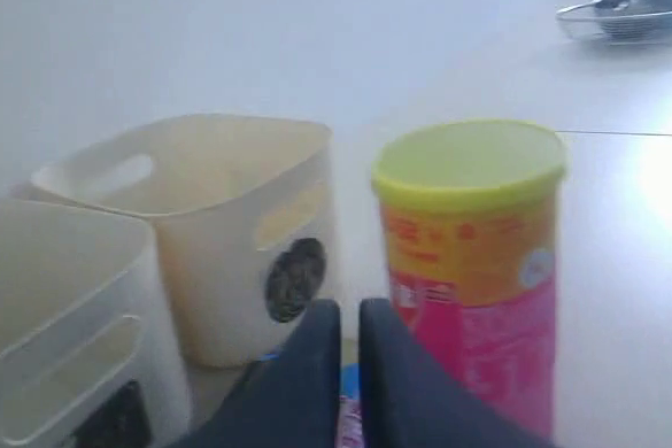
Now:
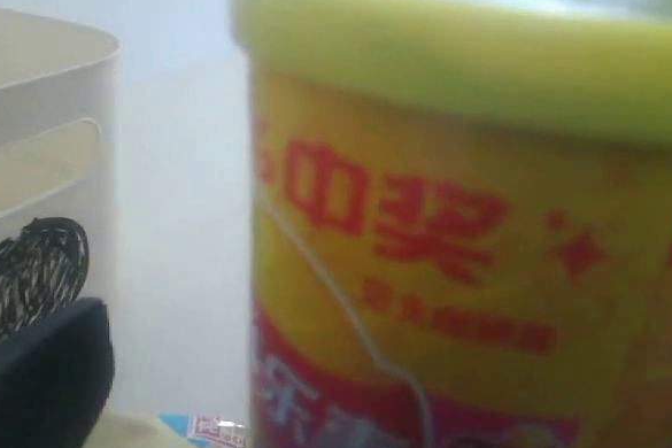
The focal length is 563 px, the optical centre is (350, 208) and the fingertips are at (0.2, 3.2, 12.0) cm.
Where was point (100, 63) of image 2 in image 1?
[322, 149]
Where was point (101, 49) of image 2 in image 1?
[322, 140]
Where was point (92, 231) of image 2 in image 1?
[325, 242]
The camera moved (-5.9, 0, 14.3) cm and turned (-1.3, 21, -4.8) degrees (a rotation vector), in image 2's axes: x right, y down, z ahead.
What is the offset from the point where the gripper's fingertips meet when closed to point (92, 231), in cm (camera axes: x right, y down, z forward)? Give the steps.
Same point in image 1: (325, 242)
Lens distortion: small, but there's too little parallax to triangulate reliably
Depth: about 27.9 cm
Right of the camera: about -12.6 cm
Down from the camera: about 1.1 cm
Offset = (right, down, depth) - fingertips = (-12.6, 1.1, 27.9) - (0.2, 3.2, 12.0) = (-12.8, -2.1, 15.9) cm
Between the fingers? no
